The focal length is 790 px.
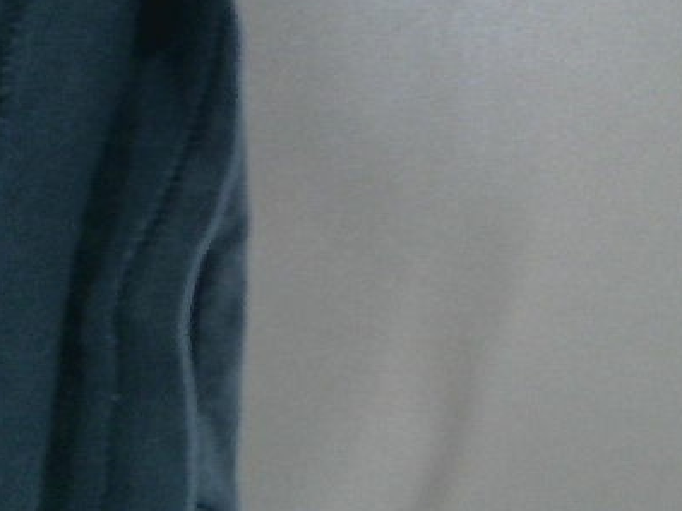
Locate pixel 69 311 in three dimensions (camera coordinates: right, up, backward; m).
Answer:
(-0.060, -0.012, -0.173)

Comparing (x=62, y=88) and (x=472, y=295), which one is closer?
(x=62, y=88)

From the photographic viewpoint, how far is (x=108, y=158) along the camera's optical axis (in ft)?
0.572

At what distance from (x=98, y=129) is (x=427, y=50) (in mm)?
86

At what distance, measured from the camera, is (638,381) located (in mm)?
222

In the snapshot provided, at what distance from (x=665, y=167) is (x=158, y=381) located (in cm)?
14.8

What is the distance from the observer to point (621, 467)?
221 millimetres

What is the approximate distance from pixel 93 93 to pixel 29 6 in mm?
24

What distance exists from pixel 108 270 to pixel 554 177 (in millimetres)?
118

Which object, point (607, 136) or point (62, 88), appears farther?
point (607, 136)

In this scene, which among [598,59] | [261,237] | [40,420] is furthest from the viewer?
[598,59]

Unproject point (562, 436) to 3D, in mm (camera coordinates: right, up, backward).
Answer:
(59, -48, -217)

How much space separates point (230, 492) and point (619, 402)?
0.108 metres

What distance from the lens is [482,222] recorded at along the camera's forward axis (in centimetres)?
21.0

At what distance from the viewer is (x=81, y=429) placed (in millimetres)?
172

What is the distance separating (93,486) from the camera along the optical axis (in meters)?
0.172

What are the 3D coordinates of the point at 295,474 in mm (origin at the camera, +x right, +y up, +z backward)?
(-11, -54, -198)

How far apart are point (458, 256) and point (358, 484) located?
0.063 metres

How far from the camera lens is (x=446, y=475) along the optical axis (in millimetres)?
209

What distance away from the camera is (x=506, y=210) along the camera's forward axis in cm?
21.1

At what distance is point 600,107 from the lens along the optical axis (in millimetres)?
218

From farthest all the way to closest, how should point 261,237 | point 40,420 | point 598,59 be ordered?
point 598,59 → point 261,237 → point 40,420
